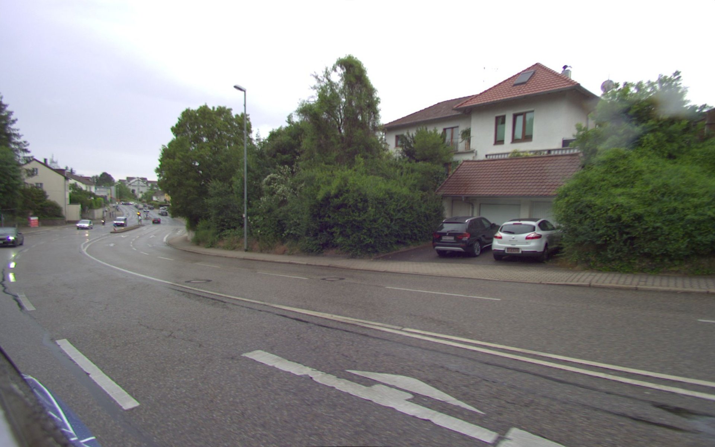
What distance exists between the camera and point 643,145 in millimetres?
11782

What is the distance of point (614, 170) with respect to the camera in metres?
11.5

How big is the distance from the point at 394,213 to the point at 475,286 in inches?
332

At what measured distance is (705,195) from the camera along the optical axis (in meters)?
9.46

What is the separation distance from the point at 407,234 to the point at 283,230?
323 inches

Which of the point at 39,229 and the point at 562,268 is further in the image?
the point at 39,229

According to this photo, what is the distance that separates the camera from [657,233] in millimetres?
9904

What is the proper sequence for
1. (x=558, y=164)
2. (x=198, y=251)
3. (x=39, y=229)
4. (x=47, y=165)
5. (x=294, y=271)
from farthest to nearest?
(x=47, y=165), (x=39, y=229), (x=198, y=251), (x=558, y=164), (x=294, y=271)

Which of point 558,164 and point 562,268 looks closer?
point 562,268

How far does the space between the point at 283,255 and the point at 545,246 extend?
12.8 meters

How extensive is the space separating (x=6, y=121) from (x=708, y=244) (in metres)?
74.9

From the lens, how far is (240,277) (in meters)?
12.0

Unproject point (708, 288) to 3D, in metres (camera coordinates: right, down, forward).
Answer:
(7.75, 1.39, 8.09)

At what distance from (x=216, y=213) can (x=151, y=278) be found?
61.0ft

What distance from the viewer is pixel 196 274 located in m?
12.8

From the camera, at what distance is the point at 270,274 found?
1242 cm

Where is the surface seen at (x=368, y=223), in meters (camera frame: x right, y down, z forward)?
(0.77, 0.04, 16.77)

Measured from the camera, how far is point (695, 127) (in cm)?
1280

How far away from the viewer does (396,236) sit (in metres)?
18.2

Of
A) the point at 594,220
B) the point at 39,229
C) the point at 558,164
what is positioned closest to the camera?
the point at 594,220

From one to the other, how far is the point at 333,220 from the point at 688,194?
12685 millimetres

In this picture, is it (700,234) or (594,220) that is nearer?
(700,234)

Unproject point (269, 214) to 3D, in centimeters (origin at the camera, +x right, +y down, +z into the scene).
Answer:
(-509, -45, 2298)
